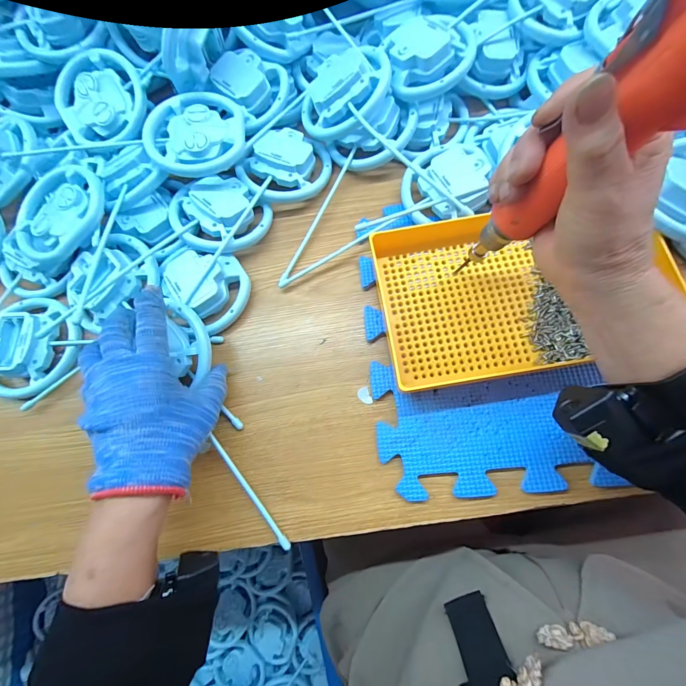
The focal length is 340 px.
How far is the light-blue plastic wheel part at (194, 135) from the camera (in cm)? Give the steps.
Endpoints: (141, 135), (246, 135)
True size ≈ 11.0 cm
Apparent size = 246 - 141 = 105 px
Distance from the camera = focal length * true size / apparent size = 340 * 11.0 / 105 = 35.6 cm
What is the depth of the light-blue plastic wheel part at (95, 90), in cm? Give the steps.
Endpoints: (101, 48), (101, 142)
True size ≈ 10.9 cm
Apparent size = 142 - 48 = 94 px
Distance from the camera = focal length * true size / apparent size = 340 * 10.9 / 94 = 39.4 cm
